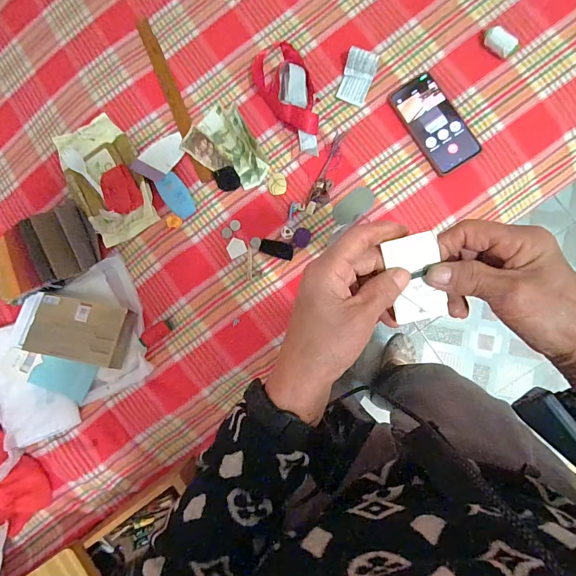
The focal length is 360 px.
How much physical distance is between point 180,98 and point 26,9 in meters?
0.397

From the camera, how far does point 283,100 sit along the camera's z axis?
0.599 meters

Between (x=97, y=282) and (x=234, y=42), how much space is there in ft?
1.623

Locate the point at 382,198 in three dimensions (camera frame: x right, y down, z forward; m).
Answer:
(0.158, -0.149, 0.595)

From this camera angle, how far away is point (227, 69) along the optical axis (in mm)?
640

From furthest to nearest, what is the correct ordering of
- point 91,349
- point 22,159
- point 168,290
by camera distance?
point 22,159
point 168,290
point 91,349

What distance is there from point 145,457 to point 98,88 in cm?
67.8

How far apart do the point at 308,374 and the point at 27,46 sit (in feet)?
2.820

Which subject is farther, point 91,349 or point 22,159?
point 22,159

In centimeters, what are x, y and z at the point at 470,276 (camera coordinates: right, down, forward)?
(13.3, -0.8, 26.1)

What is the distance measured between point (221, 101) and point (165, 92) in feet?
0.367

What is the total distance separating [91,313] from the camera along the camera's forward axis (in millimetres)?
591

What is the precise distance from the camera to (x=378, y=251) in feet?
0.925

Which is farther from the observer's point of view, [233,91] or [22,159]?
[22,159]

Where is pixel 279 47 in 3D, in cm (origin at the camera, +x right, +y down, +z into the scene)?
(-1.4, -42.0, 62.5)

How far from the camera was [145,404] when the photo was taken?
0.619 metres

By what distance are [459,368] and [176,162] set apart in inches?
42.08

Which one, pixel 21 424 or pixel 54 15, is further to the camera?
pixel 54 15

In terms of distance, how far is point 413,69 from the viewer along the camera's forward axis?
1.973 ft

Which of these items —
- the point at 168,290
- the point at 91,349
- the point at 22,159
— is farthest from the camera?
the point at 22,159

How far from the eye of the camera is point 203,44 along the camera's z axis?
0.650 meters

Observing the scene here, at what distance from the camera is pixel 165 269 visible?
635 mm

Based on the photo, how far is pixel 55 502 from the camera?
0.612 meters
